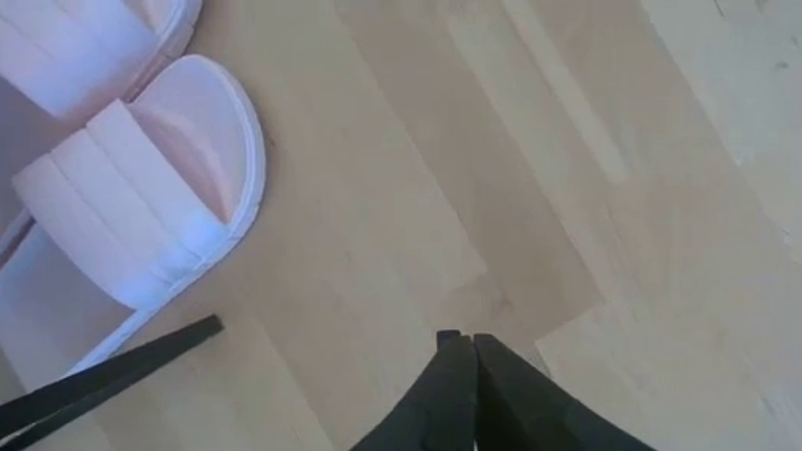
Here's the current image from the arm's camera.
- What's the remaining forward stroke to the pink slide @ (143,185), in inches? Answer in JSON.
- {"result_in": 7.0}
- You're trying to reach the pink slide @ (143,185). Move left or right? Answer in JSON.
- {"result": "left"}
